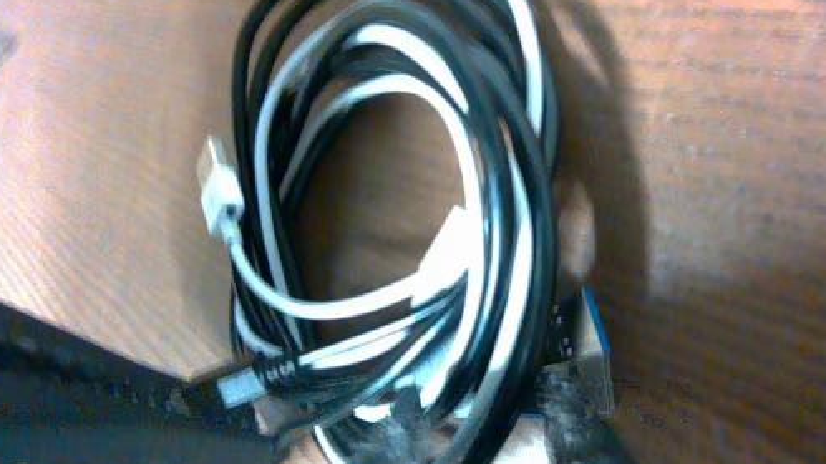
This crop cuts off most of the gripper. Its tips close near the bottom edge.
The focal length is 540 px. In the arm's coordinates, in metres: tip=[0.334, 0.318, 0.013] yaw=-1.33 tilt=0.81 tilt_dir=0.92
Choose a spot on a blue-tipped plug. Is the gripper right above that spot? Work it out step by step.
Blue-tipped plug: pixel (592, 350)
Going straight down, the gripper lands at: (476, 444)
Offset right in the image ≈ 0.016 m
Offset up in the image ≈ 0.017 m
Image right, in the arm's axes = (cos(yaw), sin(yaw)) = (cos(-1.33), sin(-1.33)) = (0.238, -0.971)
Image up, in the arm's axes = (-sin(yaw), cos(yaw)) = (0.971, 0.238)
Move = offset right × image right + offset up × image up = 0.016 × (0.238, -0.971) + 0.017 × (0.971, 0.238) = (0.020, -0.011) m
New position = tip + move = (0.334, 0.318) + (0.020, -0.011) = (0.354, 0.307) m
Distance to move = √(0.020² + (-0.011)²) = 0.023 m
Lined up (within 0.02 m)? 0.023 ≥ 0.02, so no
